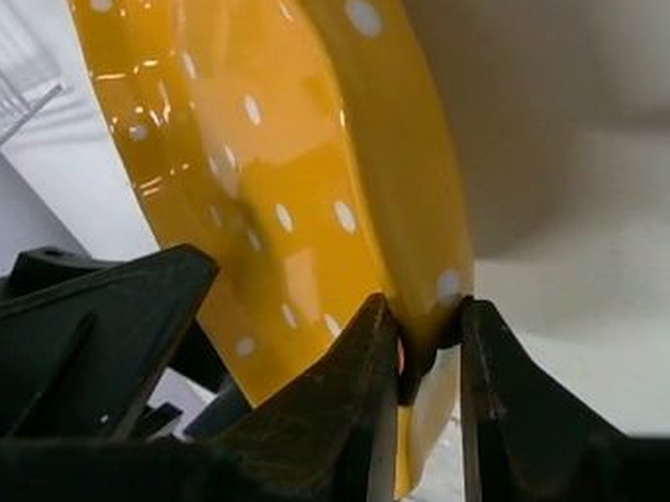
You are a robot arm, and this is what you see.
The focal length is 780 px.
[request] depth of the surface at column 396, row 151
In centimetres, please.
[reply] 13.3 cm
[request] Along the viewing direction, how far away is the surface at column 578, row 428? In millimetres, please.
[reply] 80 mm
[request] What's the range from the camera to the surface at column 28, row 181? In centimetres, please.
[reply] 71.6 cm
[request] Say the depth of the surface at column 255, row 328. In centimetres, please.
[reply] 27.8 cm
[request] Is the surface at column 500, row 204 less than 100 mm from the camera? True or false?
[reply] False
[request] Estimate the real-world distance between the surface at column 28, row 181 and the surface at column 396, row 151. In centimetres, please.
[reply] 64.9 cm
